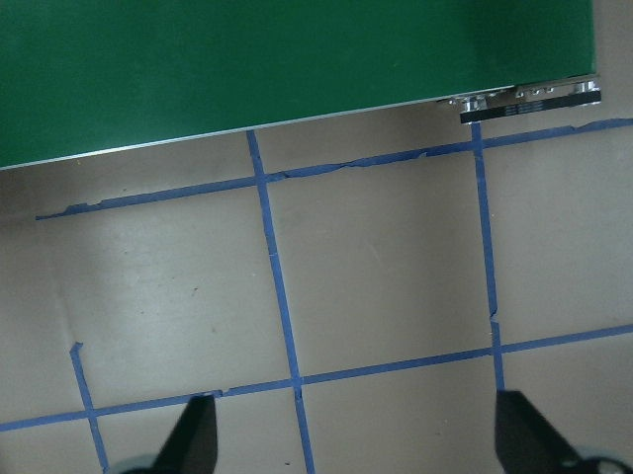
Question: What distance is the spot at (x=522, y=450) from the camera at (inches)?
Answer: 4.9 in.

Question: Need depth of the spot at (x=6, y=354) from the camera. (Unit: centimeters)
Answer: 52.7 cm.

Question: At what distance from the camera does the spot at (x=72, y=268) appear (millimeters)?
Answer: 512 mm.

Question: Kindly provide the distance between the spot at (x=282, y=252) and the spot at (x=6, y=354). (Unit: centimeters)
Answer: 34.2 cm.

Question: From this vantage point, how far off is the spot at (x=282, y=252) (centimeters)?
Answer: 51.6 cm.

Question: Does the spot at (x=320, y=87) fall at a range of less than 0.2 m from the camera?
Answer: No.

